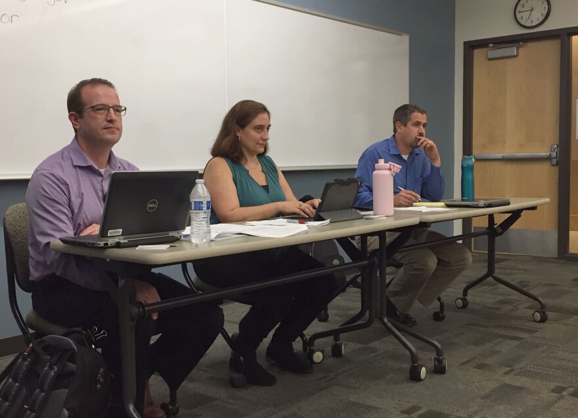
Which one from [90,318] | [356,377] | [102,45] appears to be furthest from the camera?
[102,45]

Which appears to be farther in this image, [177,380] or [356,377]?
[356,377]

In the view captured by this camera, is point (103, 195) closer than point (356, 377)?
Yes

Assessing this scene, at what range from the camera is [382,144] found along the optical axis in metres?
3.23

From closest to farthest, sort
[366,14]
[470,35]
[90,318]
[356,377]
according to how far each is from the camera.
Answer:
[90,318]
[356,377]
[366,14]
[470,35]

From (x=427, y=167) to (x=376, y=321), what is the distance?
86 cm

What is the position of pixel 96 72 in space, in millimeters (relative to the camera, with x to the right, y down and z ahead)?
(-954, -676, 3109)

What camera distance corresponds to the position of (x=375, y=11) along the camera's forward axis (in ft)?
16.2

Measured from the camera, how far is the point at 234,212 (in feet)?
7.80

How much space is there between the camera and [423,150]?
3.30 meters

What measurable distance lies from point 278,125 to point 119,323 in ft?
8.45

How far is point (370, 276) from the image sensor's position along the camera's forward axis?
8.44 ft

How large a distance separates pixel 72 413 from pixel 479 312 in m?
2.57

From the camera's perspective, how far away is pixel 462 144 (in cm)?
584

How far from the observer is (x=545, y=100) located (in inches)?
213

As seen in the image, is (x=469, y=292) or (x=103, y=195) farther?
(x=469, y=292)

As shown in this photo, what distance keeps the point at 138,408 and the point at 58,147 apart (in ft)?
5.27

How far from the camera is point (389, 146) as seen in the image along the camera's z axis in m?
3.23

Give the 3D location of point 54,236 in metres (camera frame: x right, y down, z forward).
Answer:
(-0.66, 0.08, 1.78)

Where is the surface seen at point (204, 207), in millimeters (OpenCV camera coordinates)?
(-235, -5, 1751)

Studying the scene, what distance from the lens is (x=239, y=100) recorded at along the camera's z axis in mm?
3848

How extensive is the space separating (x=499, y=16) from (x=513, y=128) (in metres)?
1.01

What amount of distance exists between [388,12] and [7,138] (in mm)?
3309
